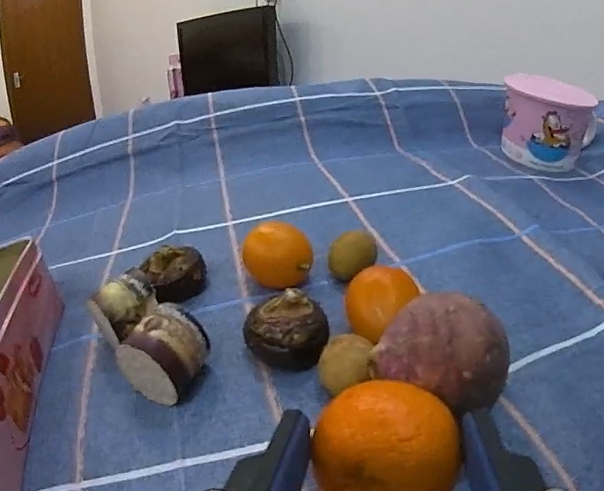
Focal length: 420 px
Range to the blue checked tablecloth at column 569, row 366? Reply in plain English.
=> Depth: 6.1 inches.
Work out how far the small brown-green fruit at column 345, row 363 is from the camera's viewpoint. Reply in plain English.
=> It's 5.9 inches away.
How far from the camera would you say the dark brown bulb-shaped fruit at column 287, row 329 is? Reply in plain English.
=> Close to 6.7 inches.
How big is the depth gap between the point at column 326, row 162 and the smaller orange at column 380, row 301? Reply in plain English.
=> My estimate is 8.6 inches.
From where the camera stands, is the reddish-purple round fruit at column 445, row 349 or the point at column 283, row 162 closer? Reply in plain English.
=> The reddish-purple round fruit at column 445, row 349 is in front.
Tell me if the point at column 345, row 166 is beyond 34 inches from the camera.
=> no
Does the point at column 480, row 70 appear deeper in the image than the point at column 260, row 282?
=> yes
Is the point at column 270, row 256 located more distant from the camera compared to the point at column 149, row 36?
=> no
